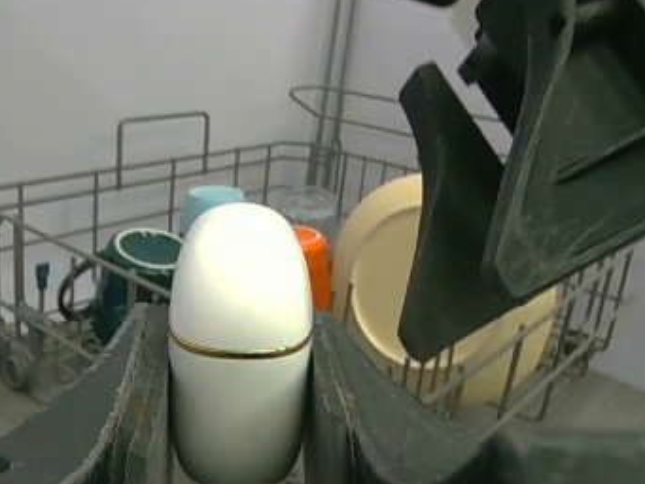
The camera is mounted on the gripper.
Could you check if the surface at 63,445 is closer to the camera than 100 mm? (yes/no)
Yes
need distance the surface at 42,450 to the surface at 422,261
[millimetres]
194 mm
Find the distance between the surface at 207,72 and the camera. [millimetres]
846 mm
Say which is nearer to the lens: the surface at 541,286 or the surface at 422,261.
The surface at 541,286
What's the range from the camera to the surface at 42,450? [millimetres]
76 mm
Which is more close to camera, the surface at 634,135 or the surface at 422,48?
The surface at 634,135
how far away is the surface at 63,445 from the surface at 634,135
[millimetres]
180 mm
